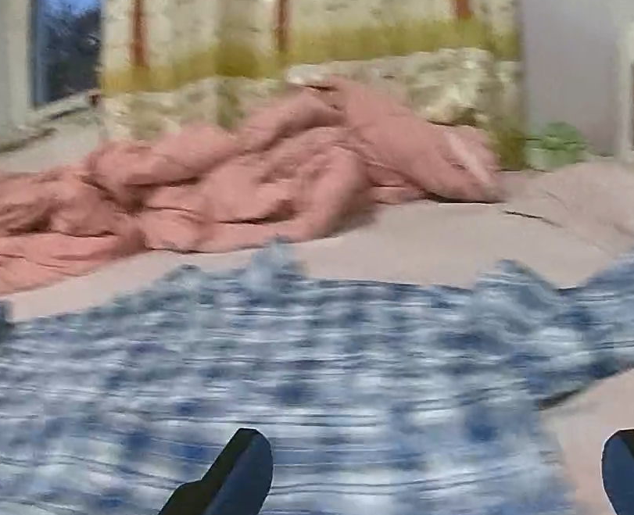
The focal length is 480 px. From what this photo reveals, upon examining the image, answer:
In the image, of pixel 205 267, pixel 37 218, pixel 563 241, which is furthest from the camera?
pixel 37 218

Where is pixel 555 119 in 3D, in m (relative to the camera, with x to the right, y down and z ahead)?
(0.666, -0.416, 1.229)

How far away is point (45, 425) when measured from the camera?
33.1 cm

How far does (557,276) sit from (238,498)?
0.503 metres

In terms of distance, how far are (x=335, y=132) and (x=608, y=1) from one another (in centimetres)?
97.3

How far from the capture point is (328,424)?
0.962 ft

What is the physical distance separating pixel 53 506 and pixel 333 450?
187 millimetres

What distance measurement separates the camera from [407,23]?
1.099 meters

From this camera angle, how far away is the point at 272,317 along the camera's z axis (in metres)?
0.512

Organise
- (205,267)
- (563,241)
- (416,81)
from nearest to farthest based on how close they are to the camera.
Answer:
(563,241) → (205,267) → (416,81)

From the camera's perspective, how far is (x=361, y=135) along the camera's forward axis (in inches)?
37.40

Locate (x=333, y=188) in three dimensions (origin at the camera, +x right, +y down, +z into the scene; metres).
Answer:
(0.024, -0.109, 0.761)

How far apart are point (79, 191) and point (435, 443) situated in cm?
81.2

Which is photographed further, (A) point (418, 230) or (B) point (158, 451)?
(A) point (418, 230)

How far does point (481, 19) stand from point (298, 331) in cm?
98.3

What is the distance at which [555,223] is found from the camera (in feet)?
2.264

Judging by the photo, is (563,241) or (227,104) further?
(227,104)

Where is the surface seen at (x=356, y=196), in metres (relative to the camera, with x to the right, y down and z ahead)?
(0.063, -0.100, 0.790)

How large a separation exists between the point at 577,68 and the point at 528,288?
3.591 ft

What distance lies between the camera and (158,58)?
4.249ft

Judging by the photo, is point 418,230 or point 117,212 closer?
point 418,230

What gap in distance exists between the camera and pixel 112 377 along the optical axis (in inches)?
16.86

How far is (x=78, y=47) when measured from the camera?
60.43 inches
